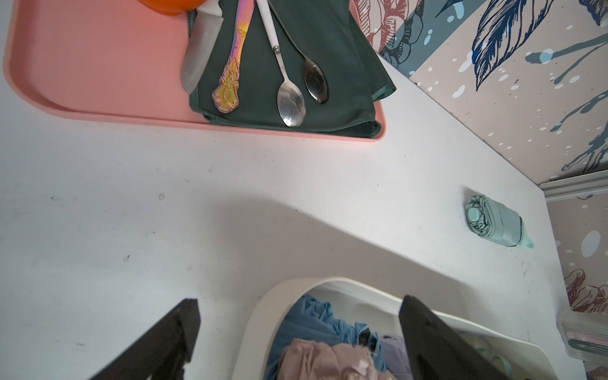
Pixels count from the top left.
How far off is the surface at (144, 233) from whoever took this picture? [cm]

16.6

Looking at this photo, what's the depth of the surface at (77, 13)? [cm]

18.1

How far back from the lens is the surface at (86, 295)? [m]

0.143

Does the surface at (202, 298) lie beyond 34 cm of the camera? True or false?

False.

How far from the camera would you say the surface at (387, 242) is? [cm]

27.7

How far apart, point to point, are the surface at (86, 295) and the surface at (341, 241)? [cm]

21.7

